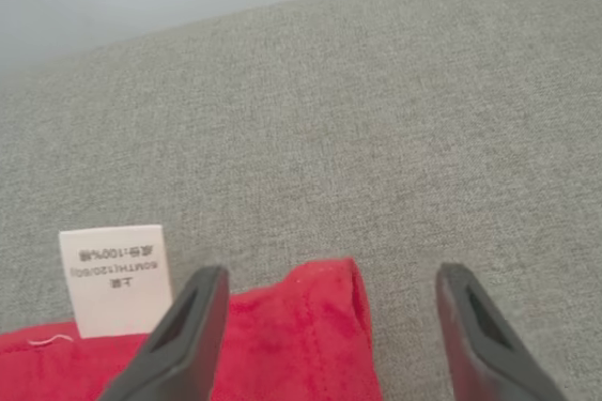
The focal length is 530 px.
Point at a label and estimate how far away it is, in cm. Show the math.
Position in the image: (117, 278)
Edges: (66, 286), (168, 275)
Size in pixels = √((168 − 66)² + (286 − 275)²) = 103 px
Physical size ≈ 2.4 cm
Distance from the camera = focal length × physical size / size in pixels = 530 × 2.4 / 103 = 12.3 cm
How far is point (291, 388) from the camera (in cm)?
12.8
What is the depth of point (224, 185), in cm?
17.5
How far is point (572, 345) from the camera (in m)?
0.132
